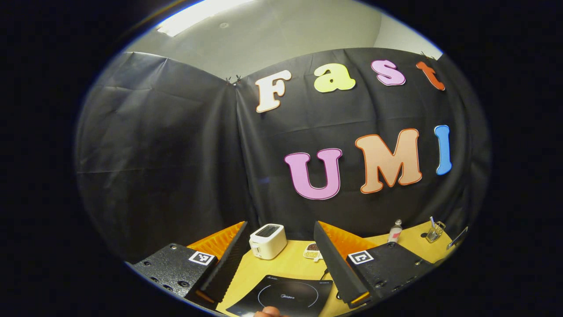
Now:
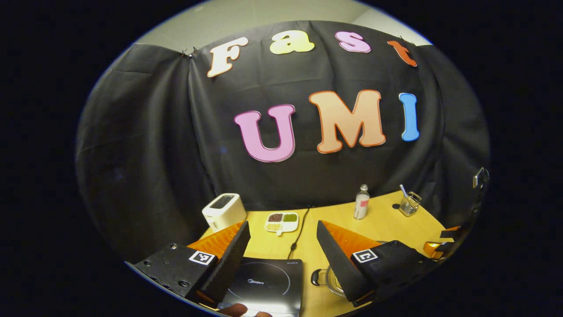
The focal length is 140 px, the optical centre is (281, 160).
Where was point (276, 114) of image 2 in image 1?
[324, 157]
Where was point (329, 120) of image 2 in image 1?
[373, 163]
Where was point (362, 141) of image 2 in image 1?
[400, 180]
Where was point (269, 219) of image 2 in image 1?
[308, 248]
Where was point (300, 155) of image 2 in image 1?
[344, 194]
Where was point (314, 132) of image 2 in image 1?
[358, 174]
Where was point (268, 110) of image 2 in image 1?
[317, 153]
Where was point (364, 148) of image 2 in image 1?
[402, 186]
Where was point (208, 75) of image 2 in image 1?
[257, 110]
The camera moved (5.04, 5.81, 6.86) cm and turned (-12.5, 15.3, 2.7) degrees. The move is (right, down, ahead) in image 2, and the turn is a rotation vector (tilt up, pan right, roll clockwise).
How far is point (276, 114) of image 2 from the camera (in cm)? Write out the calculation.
Same point in image 1: (324, 157)
Lens distortion: too large to triangulate
Estimated depth ≈ 60.7 cm
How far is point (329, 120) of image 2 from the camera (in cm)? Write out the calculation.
Same point in image 1: (373, 163)
Lens distortion: too large to triangulate
Estimated depth ≈ 56.0 cm
